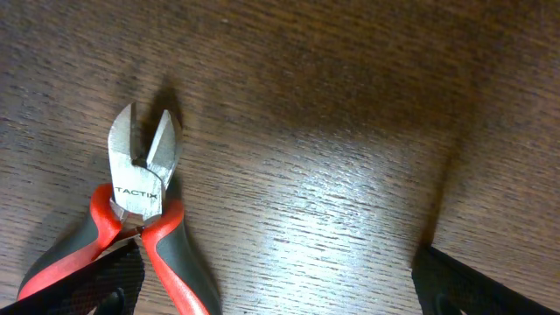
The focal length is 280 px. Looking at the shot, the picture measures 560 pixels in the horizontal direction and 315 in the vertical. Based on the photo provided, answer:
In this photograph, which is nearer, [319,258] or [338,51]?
[338,51]

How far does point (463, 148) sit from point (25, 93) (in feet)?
0.375

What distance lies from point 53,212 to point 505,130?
134 mm

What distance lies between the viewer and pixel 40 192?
0.279ft

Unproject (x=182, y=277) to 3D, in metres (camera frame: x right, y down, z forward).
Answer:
(-0.029, 0.037, 0.086)

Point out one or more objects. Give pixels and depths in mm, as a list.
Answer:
- cutters [138, 197]: 73 mm

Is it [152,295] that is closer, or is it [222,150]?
[222,150]

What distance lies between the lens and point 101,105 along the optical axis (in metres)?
0.072

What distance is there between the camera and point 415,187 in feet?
0.272

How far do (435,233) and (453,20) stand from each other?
64mm

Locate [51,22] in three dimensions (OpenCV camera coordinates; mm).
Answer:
(-50, -30, 62)

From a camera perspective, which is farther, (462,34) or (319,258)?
(319,258)

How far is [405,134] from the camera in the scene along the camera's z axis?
0.245ft

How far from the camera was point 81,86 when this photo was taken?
0.227ft

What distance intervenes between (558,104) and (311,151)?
62 millimetres

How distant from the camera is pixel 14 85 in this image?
0.227 feet

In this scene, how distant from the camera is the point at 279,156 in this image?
0.078 metres

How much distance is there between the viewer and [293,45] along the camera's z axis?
0.211 feet
